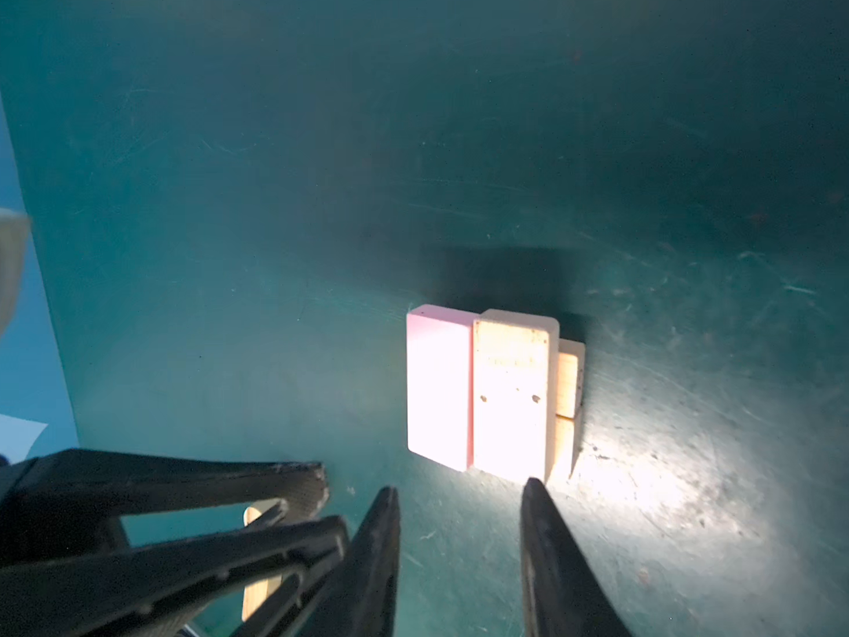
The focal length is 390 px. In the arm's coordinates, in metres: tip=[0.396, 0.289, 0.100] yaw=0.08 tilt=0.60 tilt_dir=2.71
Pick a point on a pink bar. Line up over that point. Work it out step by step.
Pink bar: pixel (439, 329)
Where the gripper would land: (523, 407)
Offset right in the image ~ -0.035 m
Offset up in the image ~ 0.022 m
Image right, in the arm's axes = (cos(yaw), sin(yaw)) = (cos(0.08), sin(0.08)) = (0.997, 0.080)
Image up, in the arm's axes = (-sin(yaw), cos(yaw)) = (-0.080, 0.997)
Move = offset right * image right + offset up * image up = -0.035 * (0.997, 0.080) + 0.022 * (-0.080, 0.997) = (-0.037, 0.019) m
Target = tip + move = (0.396, 0.289) + (-0.037, 0.019) = (0.359, 0.308) m
Distance to move = sqrt((-0.037)**2 + 0.019**2) = 0.042 m
Lined up before moving (within 0.02 m)? 0.042 >= 0.02, so no
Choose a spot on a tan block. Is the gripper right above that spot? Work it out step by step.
Tan block: pixel (512, 338)
Where the gripper would land: (523, 407)
Offset right in the image ~ -0.005 m
Offset up in the image ~ 0.023 m
Image right, in the arm's axes = (cos(yaw), sin(yaw)) = (cos(0.08), sin(0.08)) = (0.997, 0.080)
Image up, in the arm's axes = (-sin(yaw), cos(yaw)) = (-0.080, 0.997)
Move = offset right * image right + offset up * image up = -0.005 * (0.997, 0.080) + 0.023 * (-0.080, 0.997) = (-0.007, 0.023) m
Target = tip + move = (0.396, 0.289) + (-0.007, 0.023) = (0.389, 0.312) m
Distance to move = sqrt((-0.007)**2 + 0.023**2) = 0.024 m
Lined up (within 0.02 m)? 0.024 >= 0.02, so no
